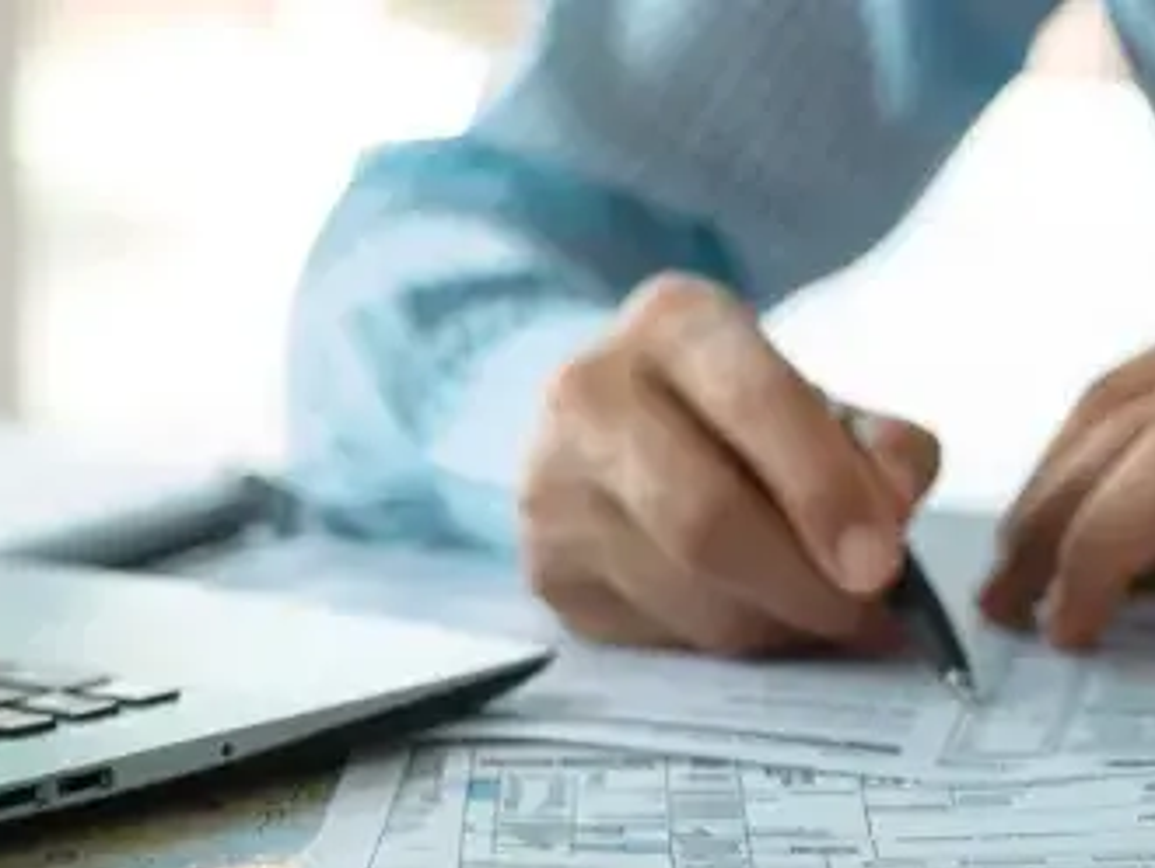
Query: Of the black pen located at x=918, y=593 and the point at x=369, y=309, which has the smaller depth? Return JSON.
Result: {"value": "black pen located at x=918, y=593"}
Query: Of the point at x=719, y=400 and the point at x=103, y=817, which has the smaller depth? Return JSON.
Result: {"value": "point at x=103, y=817"}
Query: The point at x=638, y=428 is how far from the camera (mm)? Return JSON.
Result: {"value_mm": 979}
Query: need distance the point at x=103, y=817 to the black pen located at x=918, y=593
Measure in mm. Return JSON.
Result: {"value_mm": 222}
